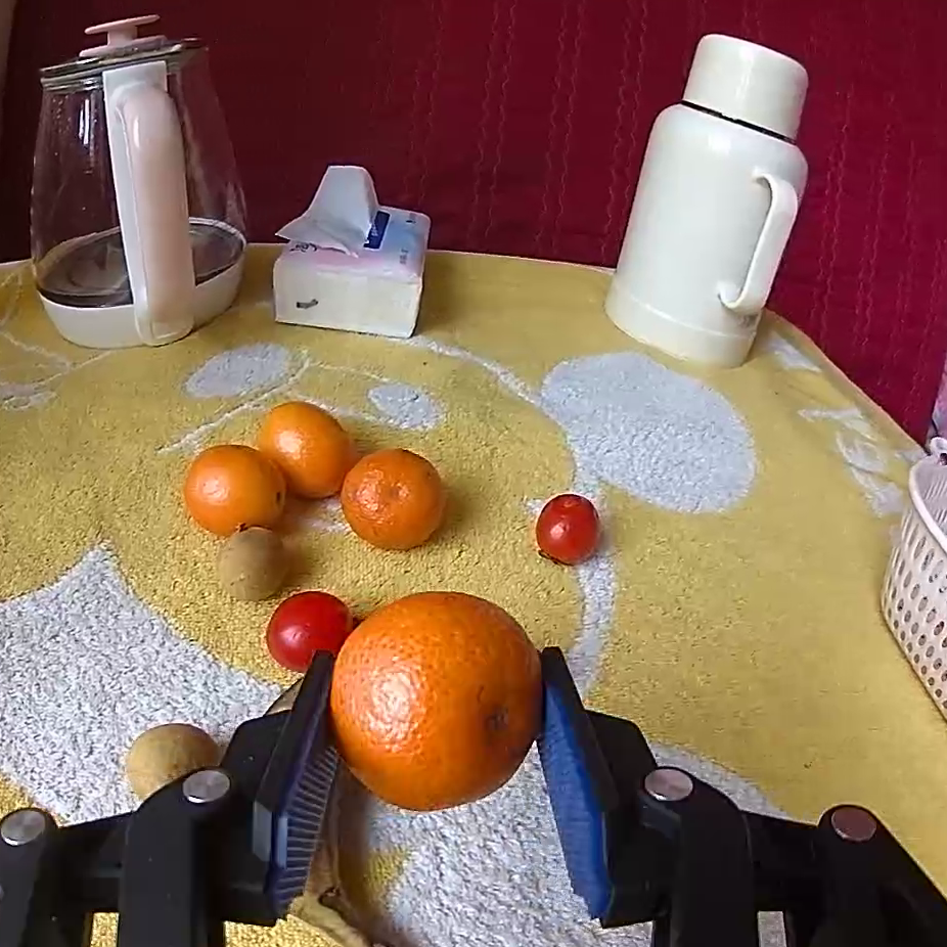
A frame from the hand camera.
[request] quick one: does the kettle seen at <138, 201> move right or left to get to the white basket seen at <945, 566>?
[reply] Right
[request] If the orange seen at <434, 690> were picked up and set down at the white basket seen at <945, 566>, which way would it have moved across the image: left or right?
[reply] Right
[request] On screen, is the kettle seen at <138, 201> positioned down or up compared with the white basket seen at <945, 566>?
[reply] Up
